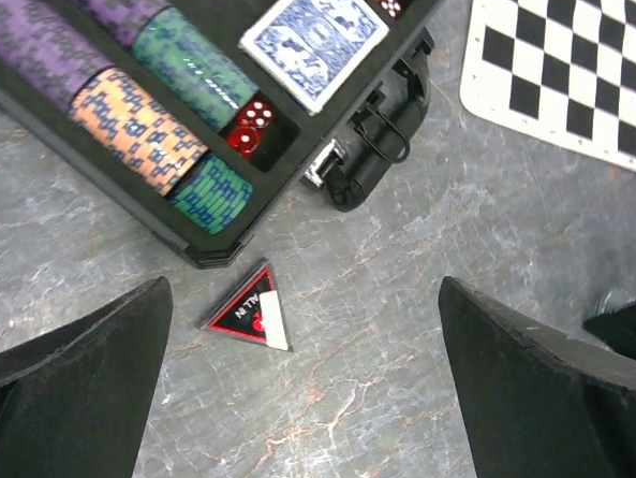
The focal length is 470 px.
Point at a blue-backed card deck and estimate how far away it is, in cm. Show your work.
Pixel: (321, 29)
Opposite edges: (278, 0), (353, 70)
Size in the image = sqrt((353 - 278)^2 + (70 - 0)^2) = 103 px
Actual size ≈ 6.6 cm
Distance = focal length * actual size / size in the image = 470 * 6.6 / 103 = 30.1 cm
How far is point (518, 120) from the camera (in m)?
0.440
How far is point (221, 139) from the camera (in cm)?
28.5
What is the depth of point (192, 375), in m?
0.315
